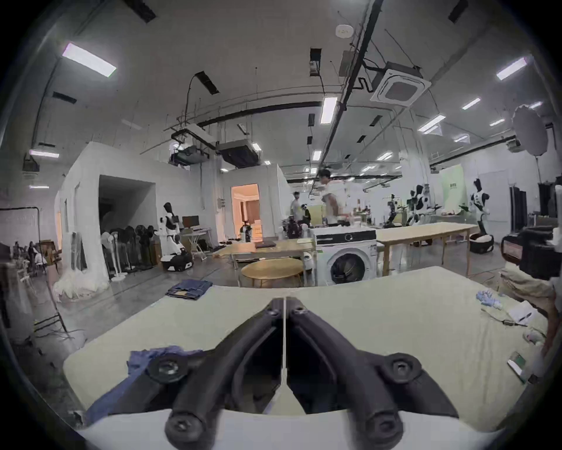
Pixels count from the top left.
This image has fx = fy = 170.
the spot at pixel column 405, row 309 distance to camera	57.2 centimeters
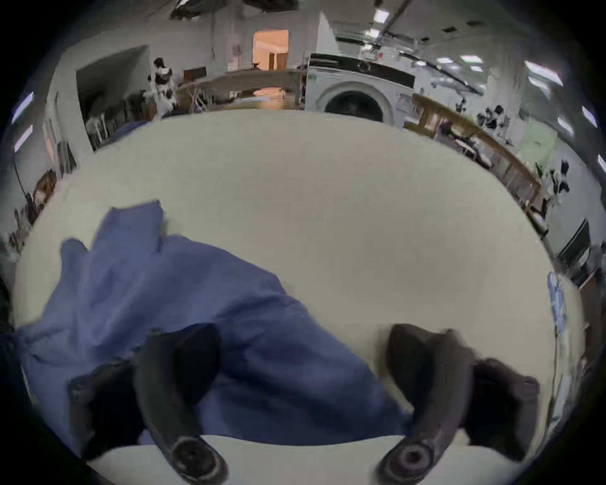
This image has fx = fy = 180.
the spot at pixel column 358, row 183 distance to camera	22.5 centimeters
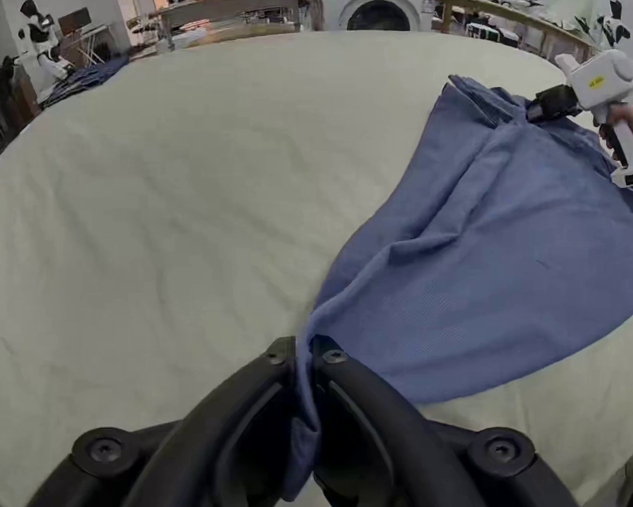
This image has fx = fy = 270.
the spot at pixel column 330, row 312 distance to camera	17.0 centimeters
